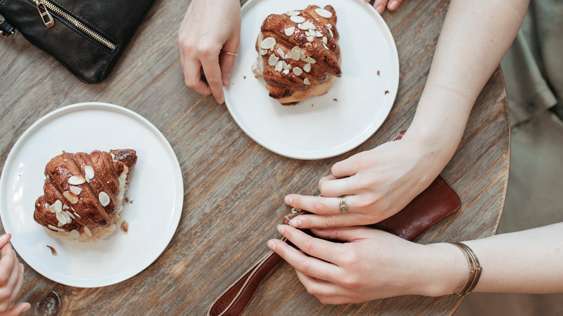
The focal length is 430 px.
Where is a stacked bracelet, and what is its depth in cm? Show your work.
Pixel: (472, 269)
Edge pixels: (466, 244), (470, 292)
Span in pixels = sqrt((470 - 466)^2 + (292 - 244)^2) = 48 px
Actual span ≈ 4.7 cm
Distance from the camera = focal length * actual span / span in pixels = 430 * 4.7 / 48 = 42.1 cm
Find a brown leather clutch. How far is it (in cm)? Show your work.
Pixel: (394, 225)
Edge pixels: (210, 309), (456, 195)
Span in pixels = sqrt((456 - 210)^2 + (309 - 195)^2) = 271 px
Actual span ≈ 28.9 cm
Distance from the camera = focal length * actual span / span in pixels = 430 * 28.9 / 271 = 45.9 cm
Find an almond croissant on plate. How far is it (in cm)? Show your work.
Pixel: (84, 194)
Edge pixels: (47, 232), (129, 149)
Span in pixels = sqrt((129 - 47)^2 + (232 - 149)^2) = 117 px
Actual span ≈ 11.6 cm
Distance from the camera = focal length * actual span / span in pixels = 430 * 11.6 / 117 = 42.6 cm
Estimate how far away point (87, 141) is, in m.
0.465
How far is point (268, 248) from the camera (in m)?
0.474
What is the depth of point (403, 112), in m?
0.484
